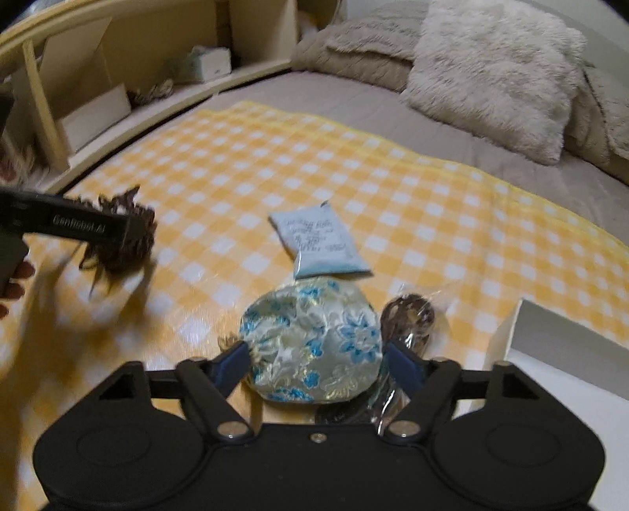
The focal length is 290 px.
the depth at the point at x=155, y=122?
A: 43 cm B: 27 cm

A

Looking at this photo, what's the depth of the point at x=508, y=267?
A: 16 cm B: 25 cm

B

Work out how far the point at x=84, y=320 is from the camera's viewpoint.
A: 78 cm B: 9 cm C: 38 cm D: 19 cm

D

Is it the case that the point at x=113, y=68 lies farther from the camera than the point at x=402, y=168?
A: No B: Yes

B

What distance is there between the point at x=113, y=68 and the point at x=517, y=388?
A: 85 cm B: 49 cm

A

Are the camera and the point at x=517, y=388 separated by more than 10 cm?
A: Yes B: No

B

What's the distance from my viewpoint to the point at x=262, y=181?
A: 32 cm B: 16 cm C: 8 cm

A

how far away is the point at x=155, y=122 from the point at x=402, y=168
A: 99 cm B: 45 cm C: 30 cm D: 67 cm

B

